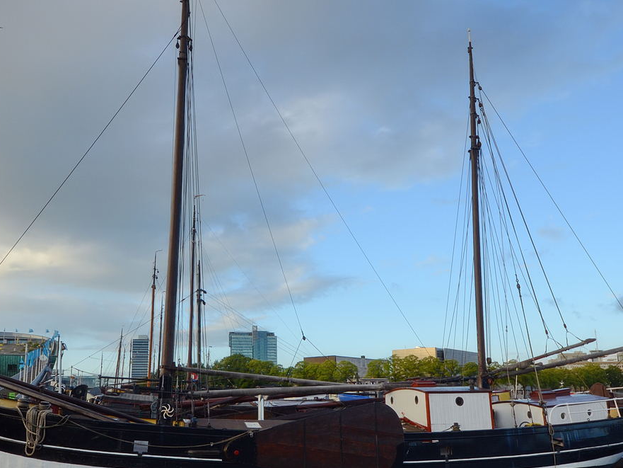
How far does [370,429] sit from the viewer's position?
780 inches

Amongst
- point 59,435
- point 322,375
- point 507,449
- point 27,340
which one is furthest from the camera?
point 322,375

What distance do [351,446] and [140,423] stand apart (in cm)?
709

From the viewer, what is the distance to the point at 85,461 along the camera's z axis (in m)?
17.8

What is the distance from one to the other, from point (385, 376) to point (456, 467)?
59.4 m

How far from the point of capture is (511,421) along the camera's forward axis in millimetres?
23759

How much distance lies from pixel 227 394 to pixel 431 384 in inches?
391

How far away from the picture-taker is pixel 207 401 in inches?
861

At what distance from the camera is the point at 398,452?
20.4m

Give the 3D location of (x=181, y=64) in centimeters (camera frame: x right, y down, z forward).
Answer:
(-527, -686, 2217)

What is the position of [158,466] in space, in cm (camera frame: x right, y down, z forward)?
(-494, 747, 1824)

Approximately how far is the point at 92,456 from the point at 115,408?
15.3 feet

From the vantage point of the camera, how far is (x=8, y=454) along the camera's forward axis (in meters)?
17.6

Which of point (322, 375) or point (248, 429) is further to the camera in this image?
point (322, 375)

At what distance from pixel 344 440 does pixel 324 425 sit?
884 mm

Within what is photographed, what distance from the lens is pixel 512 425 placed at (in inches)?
933

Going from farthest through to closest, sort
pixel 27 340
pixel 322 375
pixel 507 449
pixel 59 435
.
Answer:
pixel 322 375, pixel 27 340, pixel 507 449, pixel 59 435

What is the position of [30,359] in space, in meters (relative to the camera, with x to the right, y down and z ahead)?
(-27.24, 12.13, 53.69)

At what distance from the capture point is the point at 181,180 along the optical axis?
2125 centimetres

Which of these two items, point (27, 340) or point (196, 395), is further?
point (27, 340)

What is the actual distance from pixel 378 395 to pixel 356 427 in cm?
551

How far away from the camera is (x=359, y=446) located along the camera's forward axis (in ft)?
64.8
